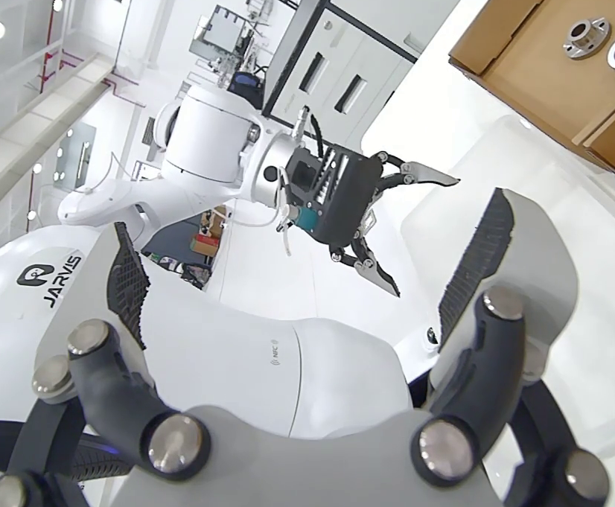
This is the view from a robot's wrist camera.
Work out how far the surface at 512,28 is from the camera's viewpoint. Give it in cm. 50.1 cm
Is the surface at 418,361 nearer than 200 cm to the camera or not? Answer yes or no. yes
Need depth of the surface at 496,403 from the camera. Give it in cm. 6.5 cm
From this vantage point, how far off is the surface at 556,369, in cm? 35.6 cm
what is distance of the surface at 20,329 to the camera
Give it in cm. 35.2 cm
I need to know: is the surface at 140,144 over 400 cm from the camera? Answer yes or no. yes
